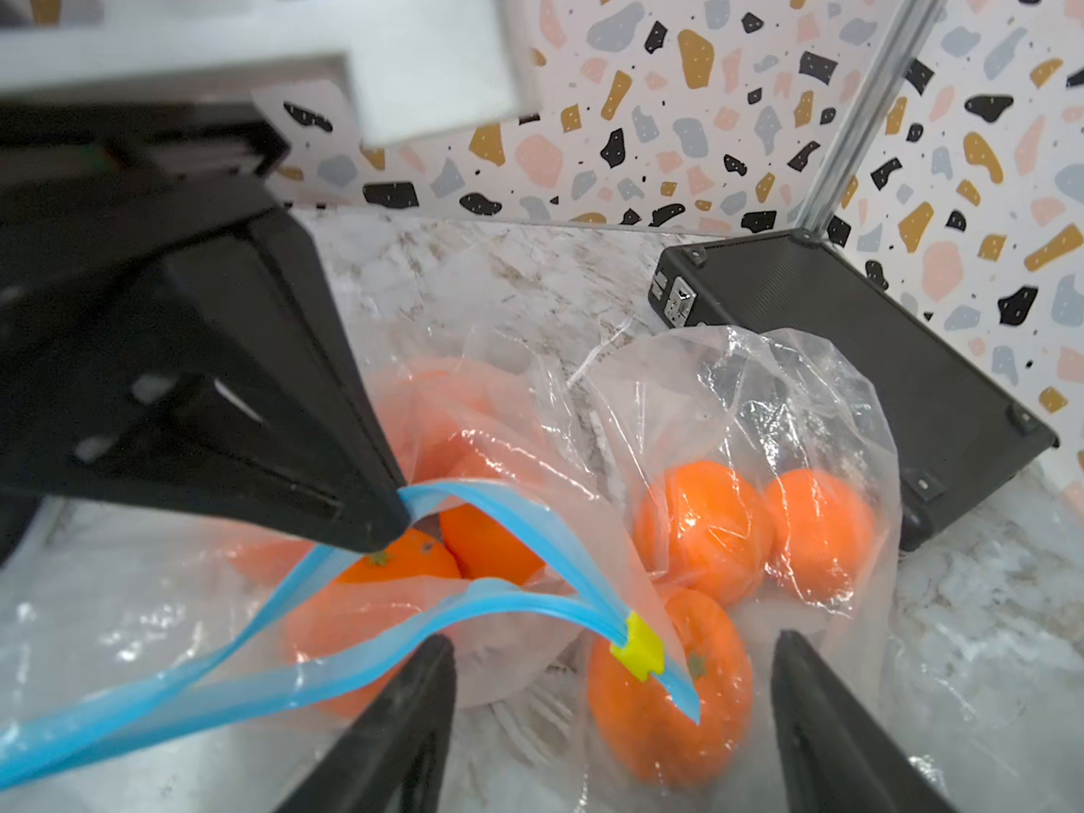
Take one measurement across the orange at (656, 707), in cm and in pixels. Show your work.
True size ≈ 7.1 cm
Opposite edges: (603, 739), (746, 654)
Size in pixels = √((746 - 603)² + (739 - 654)²) = 166 px
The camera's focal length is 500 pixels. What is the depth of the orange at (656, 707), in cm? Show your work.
Depth = focal length × true size / size in pixels = 500 × 7.1 / 166 = 21.4 cm
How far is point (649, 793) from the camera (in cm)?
23.7
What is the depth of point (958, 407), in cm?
39.7
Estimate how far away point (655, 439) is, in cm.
26.9
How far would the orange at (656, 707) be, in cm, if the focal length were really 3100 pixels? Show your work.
Depth = focal length × true size / size in pixels = 3100 × 7.1 / 166 = 132.6 cm
